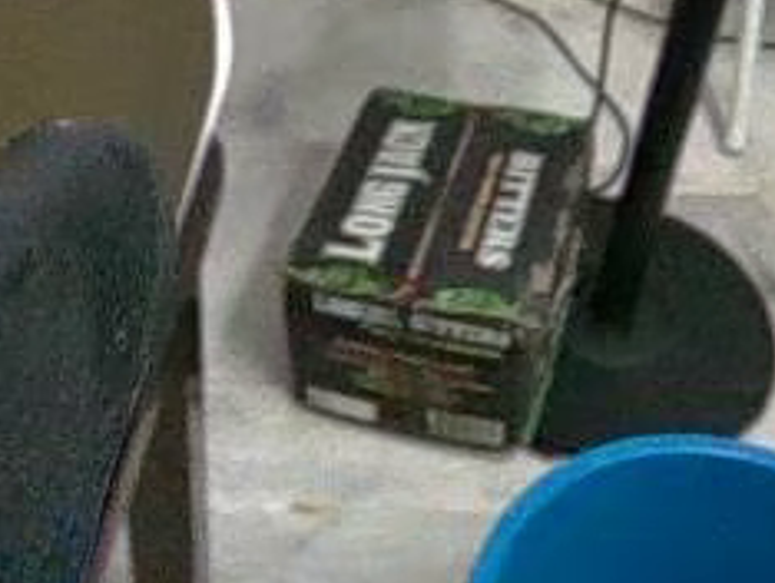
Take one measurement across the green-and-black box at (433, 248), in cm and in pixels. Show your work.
Actual span ≈ 25.5 cm
Opposite edges: (404, 427), (458, 104)
Span in the image = √((458 − 404)² + (427 − 104)²) = 327 px
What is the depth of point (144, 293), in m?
0.101
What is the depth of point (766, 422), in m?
1.077
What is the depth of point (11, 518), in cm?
7.4
